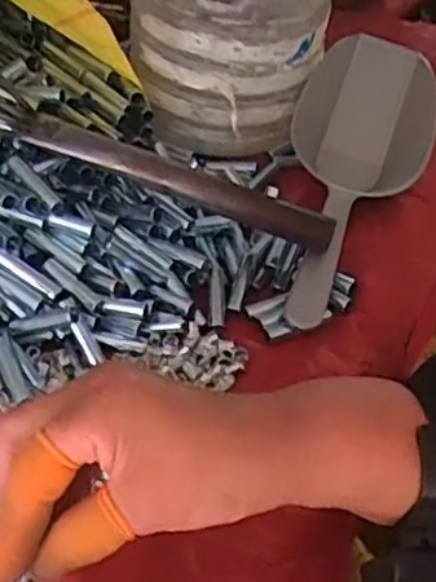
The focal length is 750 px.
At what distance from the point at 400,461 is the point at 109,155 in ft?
0.927

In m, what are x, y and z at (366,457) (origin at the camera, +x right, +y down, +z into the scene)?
(0.062, 0.069, 0.314)

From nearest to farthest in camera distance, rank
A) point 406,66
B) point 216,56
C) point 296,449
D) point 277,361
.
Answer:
point 296,449
point 277,361
point 216,56
point 406,66

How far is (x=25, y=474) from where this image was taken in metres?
0.289

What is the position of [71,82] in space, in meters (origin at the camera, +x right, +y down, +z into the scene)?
(-0.108, -0.154, 0.551)

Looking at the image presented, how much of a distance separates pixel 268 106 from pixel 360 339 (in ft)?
0.669

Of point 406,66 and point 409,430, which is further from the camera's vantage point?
point 406,66

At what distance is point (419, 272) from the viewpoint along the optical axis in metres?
0.564

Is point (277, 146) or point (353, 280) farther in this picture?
point (277, 146)

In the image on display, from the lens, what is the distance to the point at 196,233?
1.826 feet

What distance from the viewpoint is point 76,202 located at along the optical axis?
1.685 ft

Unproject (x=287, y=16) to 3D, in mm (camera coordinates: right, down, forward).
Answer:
(49, -194, 522)

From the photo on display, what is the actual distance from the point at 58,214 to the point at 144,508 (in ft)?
0.822

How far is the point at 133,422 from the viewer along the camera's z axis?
0.290 meters

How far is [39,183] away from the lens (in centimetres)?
48.2

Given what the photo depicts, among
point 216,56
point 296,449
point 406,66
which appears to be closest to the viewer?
point 296,449

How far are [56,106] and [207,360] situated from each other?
0.212 m

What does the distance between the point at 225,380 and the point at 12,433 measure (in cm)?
17.2

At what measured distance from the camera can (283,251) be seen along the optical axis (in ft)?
1.771

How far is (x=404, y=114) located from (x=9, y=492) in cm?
46.6

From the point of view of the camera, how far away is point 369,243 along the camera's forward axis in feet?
1.779

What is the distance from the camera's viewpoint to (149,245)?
1.690 ft

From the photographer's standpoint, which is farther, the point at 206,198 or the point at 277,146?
the point at 277,146
